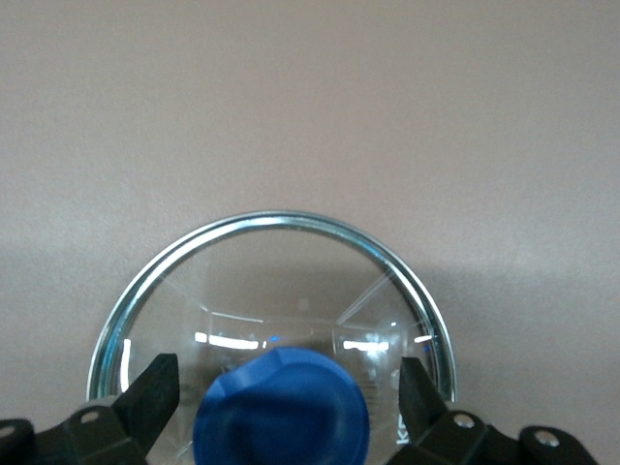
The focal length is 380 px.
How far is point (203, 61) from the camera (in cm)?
19.7
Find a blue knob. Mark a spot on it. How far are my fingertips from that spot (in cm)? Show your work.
Where the fingertips would meet: at (289, 378), depth ≈ 16.4 cm
Blue knob: at (282, 410), depth ≈ 13.1 cm
Ahead = object depth − fingertip depth = 13.1 − 16.4 = -3.3 cm
Right of the fingertips ≈ 0.0 cm
Down from the fingertips ≈ -0.1 cm
Total distance = √(ahead² + right² + down²) = √((-3.3)² + 0.0² + (-0.1)²) = 3.3 cm
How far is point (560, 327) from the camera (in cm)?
20.3
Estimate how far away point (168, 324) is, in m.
0.182
